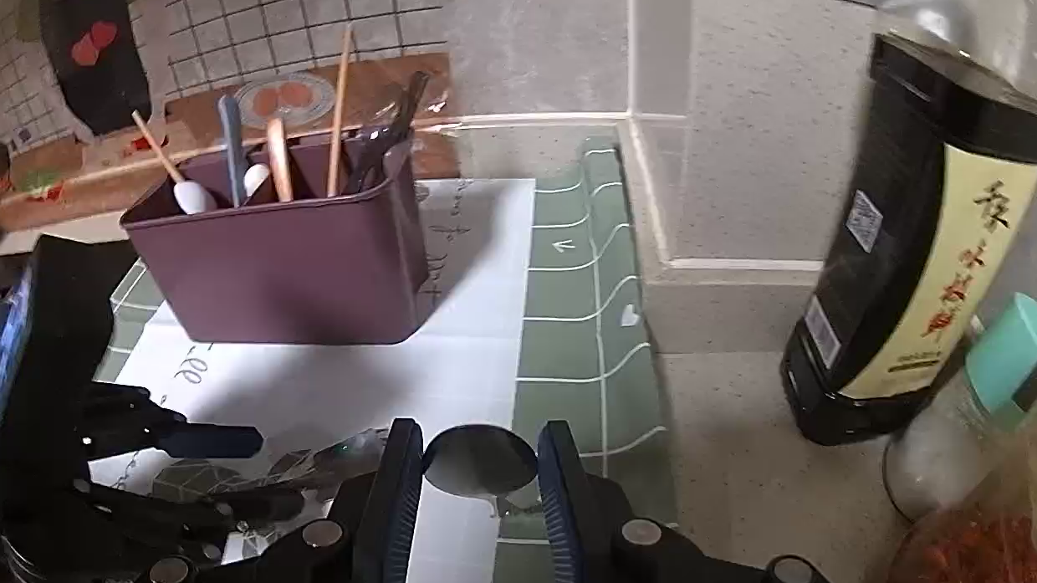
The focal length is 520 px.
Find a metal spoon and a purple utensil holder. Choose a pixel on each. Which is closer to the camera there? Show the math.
Metal spoon: at (482, 460), depth ≈ 13.4 cm
Purple utensil holder: at (288, 256), depth ≈ 27.4 cm
Compare the depths: 13.4 < 27.4
Closer: metal spoon
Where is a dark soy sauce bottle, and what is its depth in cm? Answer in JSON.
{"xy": [916, 237], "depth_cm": 14.0}
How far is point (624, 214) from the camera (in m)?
0.325
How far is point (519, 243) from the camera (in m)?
0.377
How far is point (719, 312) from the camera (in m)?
0.264
